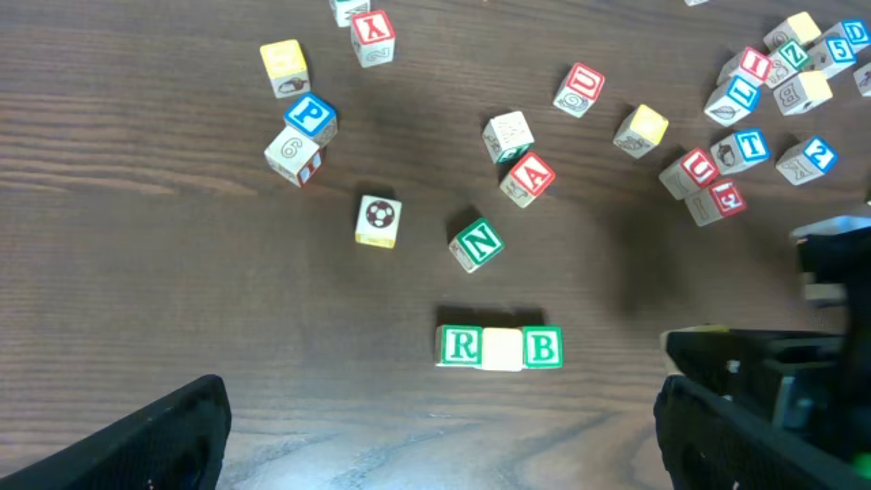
Prompt: Shifting the block at <379, 215> which way, left or right in the camera view, would widen the horizontal gap between it and the red-faced cube at <531, 176>?
Response: Left

Prompt: Reading the camera's view from left to right, is the gripper reached before the block at <379, 215>?
Response: No

